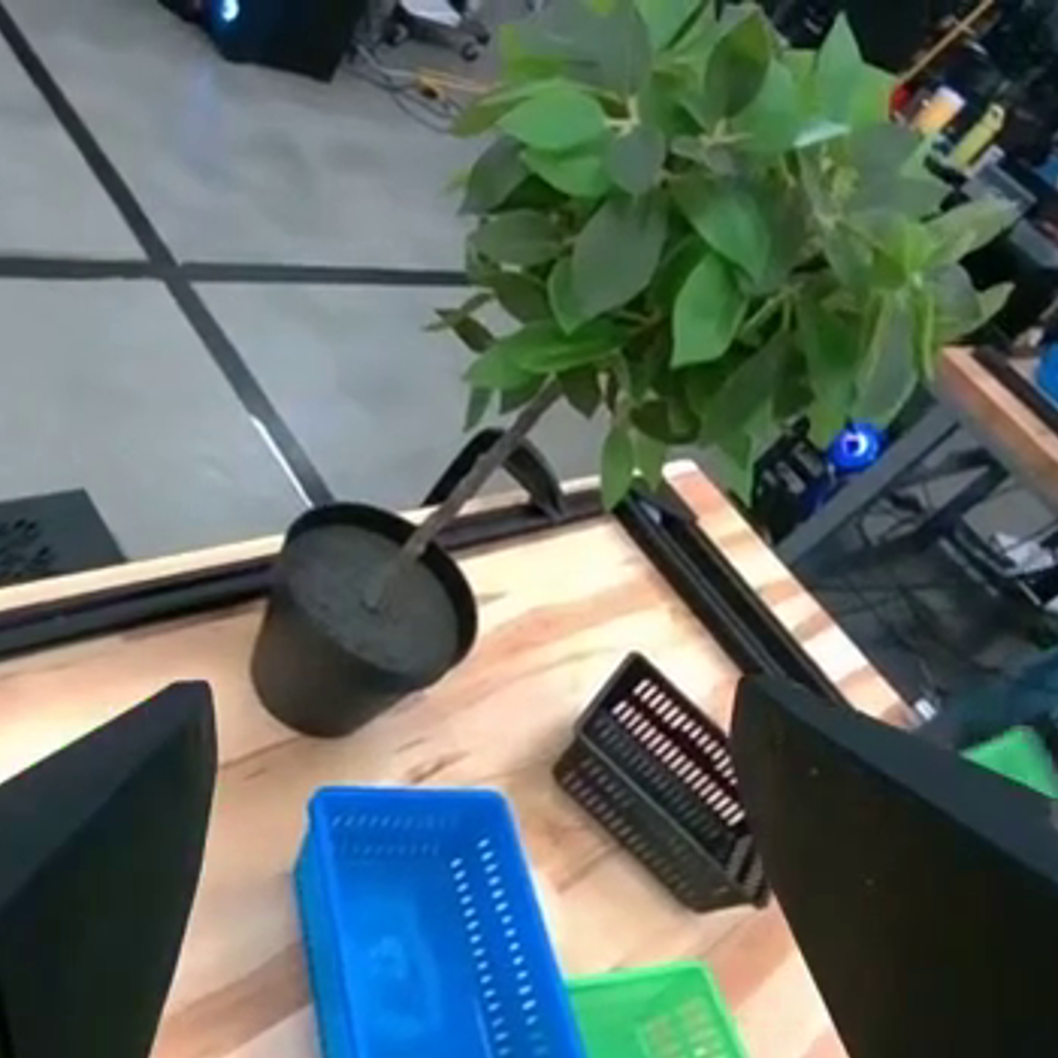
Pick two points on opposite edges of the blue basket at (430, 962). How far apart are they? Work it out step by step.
Real size ≈ 11.3 cm
Edges: (306, 938), (545, 938)
Size in the image = 545 - 306 = 239 px
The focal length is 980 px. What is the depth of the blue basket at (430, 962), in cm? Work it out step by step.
Depth = focal length × real size / size in the image = 980 × 11.3 / 239 = 46.3 cm
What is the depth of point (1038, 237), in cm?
352.8
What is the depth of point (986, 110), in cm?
358.6
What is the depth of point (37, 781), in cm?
7.8
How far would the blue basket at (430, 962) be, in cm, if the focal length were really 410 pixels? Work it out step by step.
Depth = focal length × real size / size in the image = 410 × 11.3 / 239 = 19.4 cm
